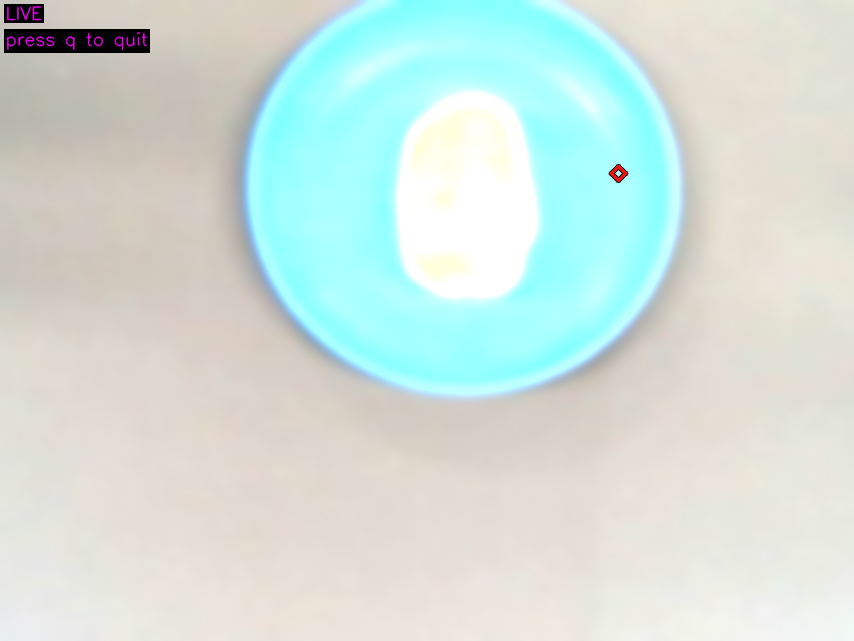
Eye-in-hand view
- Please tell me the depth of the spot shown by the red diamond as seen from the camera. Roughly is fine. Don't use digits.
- five hundred seventy millimetres
